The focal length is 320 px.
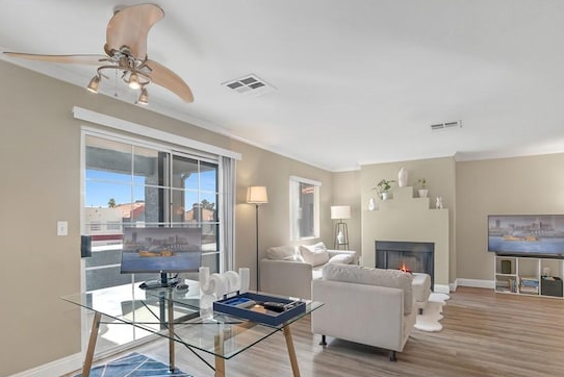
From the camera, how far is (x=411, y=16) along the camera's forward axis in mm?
1956

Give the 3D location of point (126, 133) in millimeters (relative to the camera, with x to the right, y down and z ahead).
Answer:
(-1542, -541, 3204)

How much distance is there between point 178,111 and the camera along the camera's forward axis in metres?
3.70

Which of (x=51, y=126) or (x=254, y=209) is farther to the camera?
(x=254, y=209)

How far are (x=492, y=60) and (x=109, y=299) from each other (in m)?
3.38

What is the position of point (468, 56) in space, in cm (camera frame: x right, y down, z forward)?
(141, -100, 246)

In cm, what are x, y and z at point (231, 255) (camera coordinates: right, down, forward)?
(-68, 90, 432)

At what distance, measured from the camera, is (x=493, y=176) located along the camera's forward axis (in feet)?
20.2

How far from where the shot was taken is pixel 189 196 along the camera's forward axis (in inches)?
155

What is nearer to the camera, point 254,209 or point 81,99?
point 81,99

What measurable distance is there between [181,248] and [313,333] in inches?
69.8

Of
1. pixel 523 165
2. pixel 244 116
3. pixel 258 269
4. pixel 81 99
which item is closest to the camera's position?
pixel 81 99

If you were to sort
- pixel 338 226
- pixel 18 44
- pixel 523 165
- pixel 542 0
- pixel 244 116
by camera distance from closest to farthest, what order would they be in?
pixel 542 0, pixel 18 44, pixel 244 116, pixel 523 165, pixel 338 226

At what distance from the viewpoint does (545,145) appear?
5.46 meters

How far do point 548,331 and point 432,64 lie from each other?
3410 millimetres

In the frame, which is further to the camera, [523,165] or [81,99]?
[523,165]

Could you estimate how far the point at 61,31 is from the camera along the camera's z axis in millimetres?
2120

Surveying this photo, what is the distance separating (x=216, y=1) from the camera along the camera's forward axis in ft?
5.98

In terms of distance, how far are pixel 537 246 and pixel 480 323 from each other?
8.31 ft

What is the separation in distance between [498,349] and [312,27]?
3.45m

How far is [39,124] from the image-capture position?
257 cm

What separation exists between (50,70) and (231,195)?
240 cm

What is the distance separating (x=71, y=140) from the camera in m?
2.75
